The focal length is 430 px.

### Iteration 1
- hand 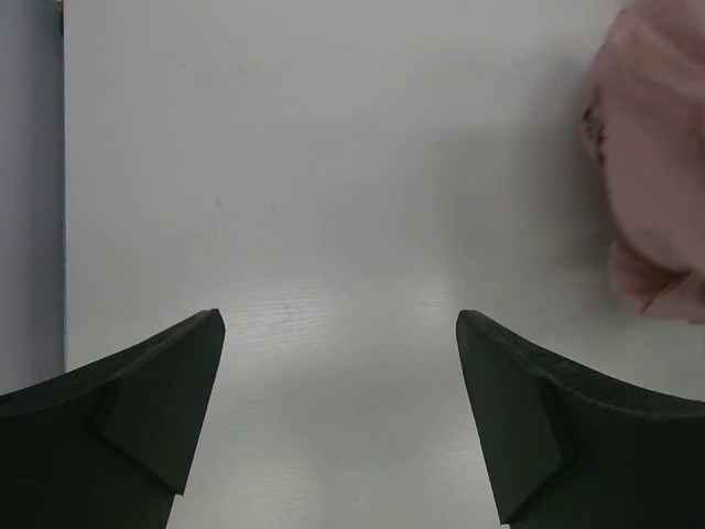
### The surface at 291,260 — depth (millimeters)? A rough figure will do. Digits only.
438

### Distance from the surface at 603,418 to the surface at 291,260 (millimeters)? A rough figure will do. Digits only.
389

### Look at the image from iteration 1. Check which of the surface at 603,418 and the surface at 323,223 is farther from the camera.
surface at 323,223


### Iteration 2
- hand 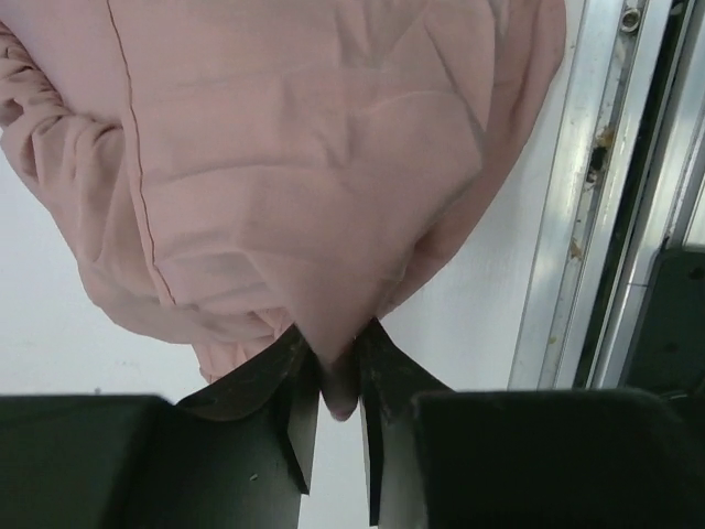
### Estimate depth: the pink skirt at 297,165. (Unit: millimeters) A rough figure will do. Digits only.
145

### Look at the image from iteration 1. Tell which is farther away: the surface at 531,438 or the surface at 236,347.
surface at 236,347

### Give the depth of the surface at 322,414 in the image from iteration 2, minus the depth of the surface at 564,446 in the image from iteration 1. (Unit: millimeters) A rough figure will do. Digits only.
230

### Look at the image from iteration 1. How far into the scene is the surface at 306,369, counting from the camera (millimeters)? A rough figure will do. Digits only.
421

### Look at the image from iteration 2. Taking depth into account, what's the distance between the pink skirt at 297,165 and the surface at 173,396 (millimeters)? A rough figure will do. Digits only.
274

